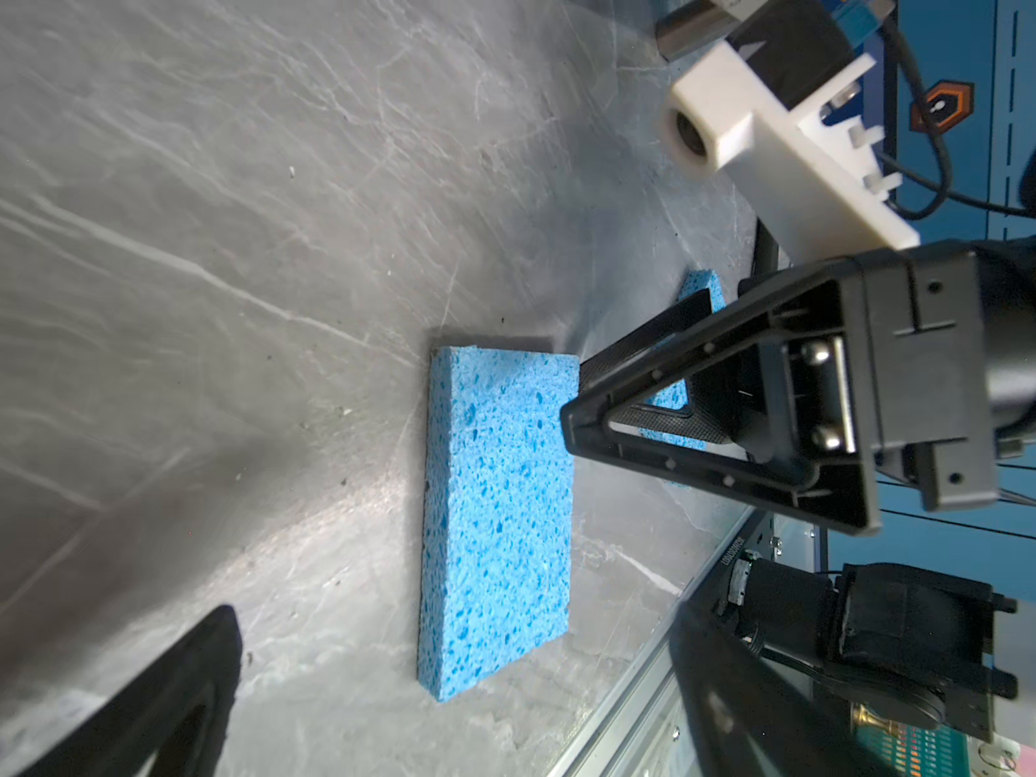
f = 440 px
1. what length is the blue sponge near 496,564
The overall length of the blue sponge near 496,564 works out to 118 mm.
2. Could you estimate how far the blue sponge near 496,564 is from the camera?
Seen from the camera, the blue sponge near 496,564 lies at a depth of 169 mm.
